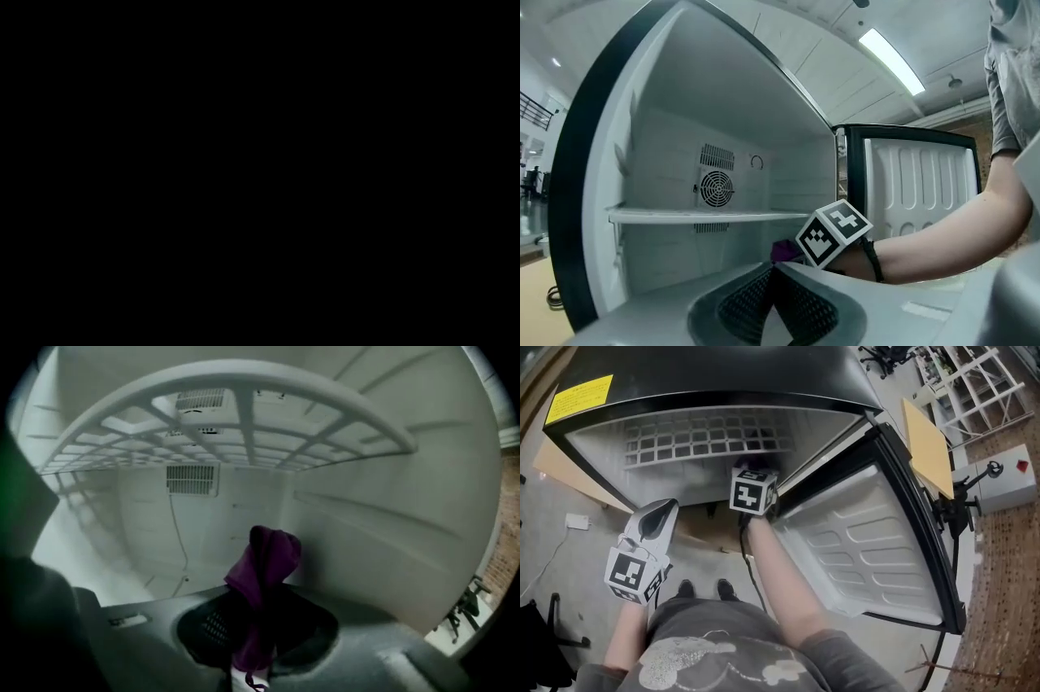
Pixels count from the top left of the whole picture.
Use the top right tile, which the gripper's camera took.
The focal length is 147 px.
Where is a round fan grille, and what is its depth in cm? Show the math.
Location: (715, 188)
Opposite edges: (700, 188), (733, 188)
Size in pixels = 733 - 700 = 33 px
Physical size ≈ 7.6 cm
Distance = focal length × physical size / size in pixels = 147 × 7.6 / 33 = 33.9 cm
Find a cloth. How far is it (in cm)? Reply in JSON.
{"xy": [785, 252], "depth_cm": 31.3}
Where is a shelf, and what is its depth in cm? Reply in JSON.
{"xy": [706, 217], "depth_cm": 13.7}
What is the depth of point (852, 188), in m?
0.30
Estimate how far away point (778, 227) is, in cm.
41.4
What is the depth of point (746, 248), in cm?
38.8
